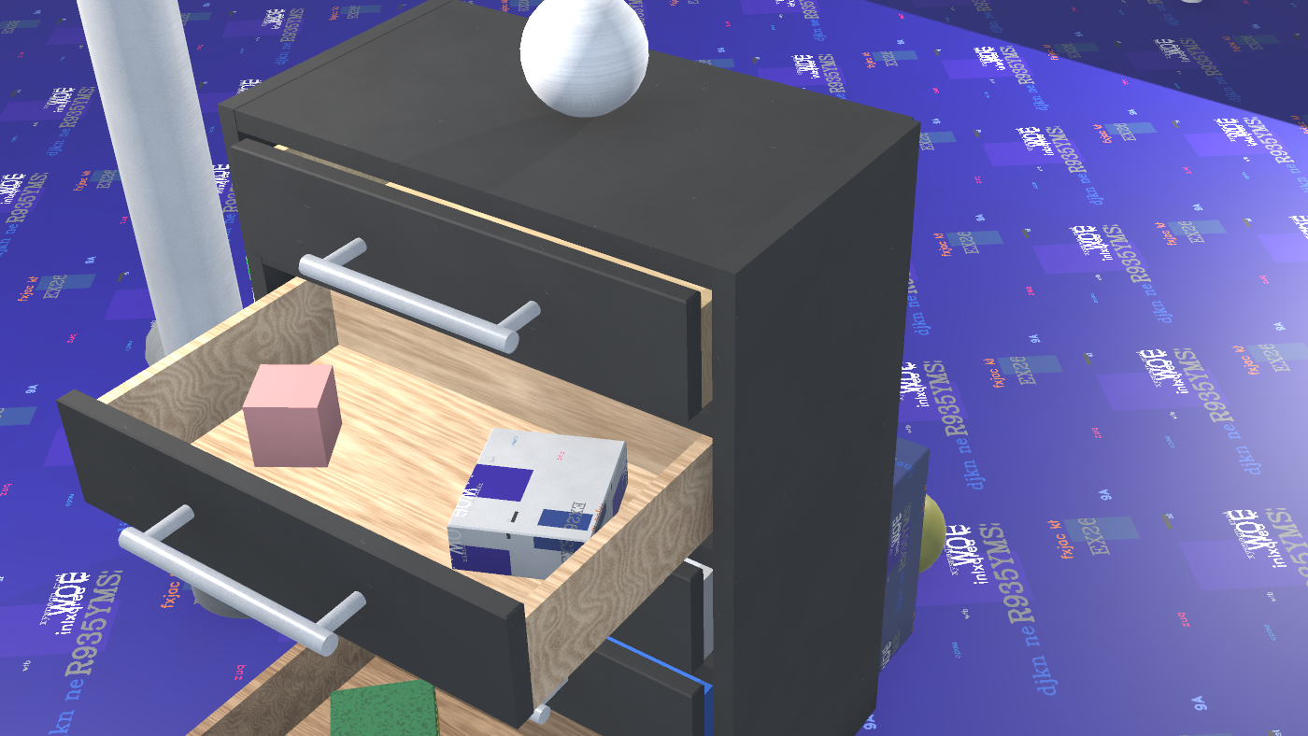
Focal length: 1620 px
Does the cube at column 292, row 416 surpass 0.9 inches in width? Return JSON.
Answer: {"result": true}
